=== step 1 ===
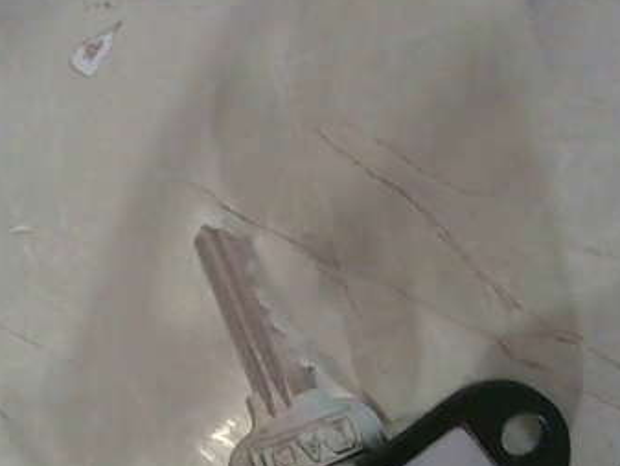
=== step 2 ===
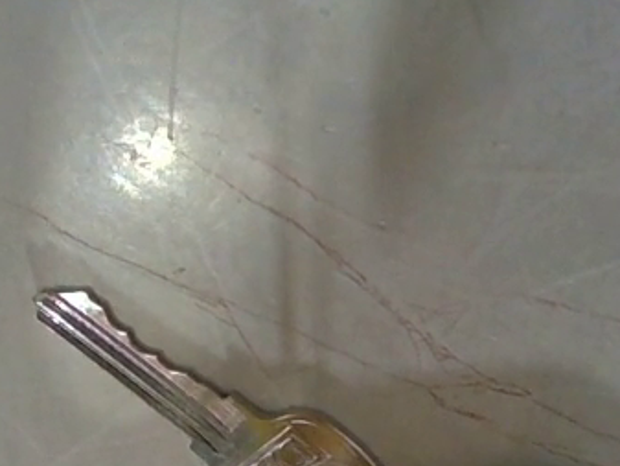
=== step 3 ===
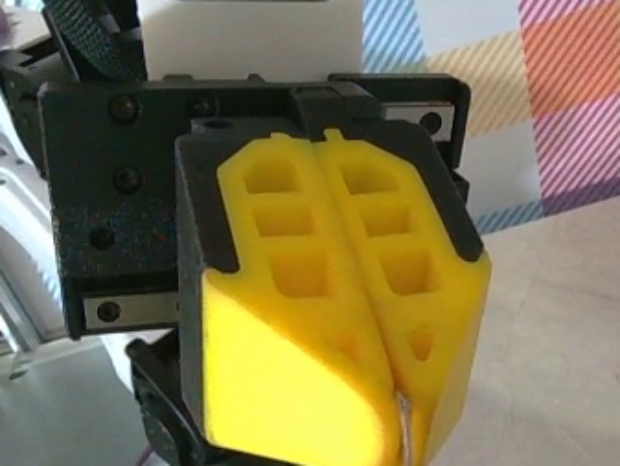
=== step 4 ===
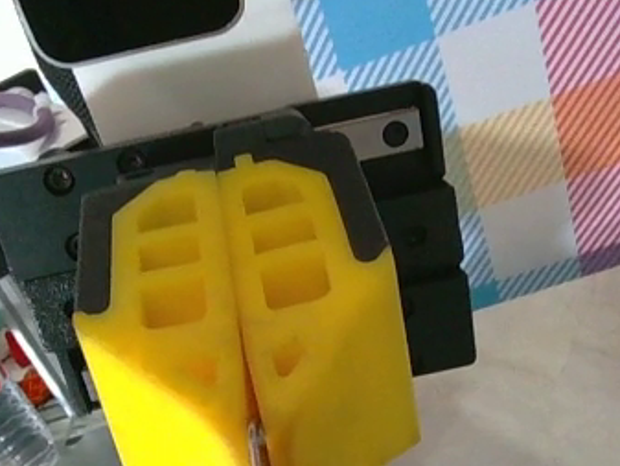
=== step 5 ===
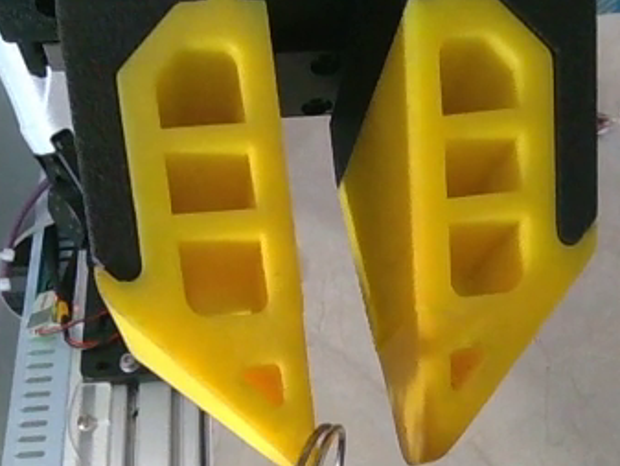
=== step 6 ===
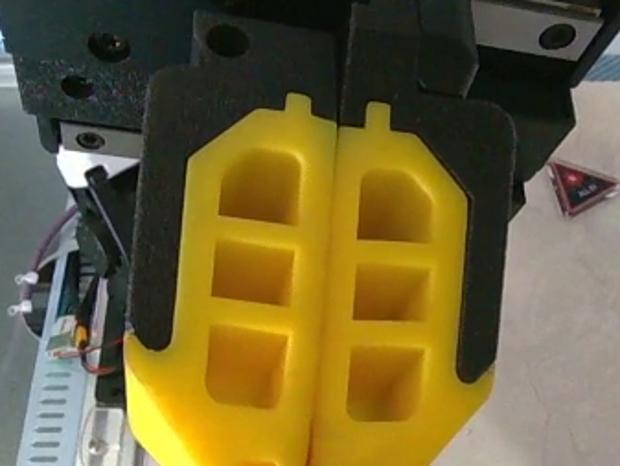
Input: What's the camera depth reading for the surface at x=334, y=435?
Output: about 93mm
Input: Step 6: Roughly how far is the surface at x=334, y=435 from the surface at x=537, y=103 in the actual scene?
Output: about 78mm
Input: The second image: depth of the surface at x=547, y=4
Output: about 65mm
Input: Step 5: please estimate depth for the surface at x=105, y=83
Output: about 93mm
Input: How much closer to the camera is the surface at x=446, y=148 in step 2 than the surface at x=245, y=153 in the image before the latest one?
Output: 24mm
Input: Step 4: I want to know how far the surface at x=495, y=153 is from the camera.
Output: about 709mm
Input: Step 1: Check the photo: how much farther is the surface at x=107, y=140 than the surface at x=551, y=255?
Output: about 25mm
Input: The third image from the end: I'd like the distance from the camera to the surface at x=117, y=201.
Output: about 132mm
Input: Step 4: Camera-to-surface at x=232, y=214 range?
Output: about 124mm
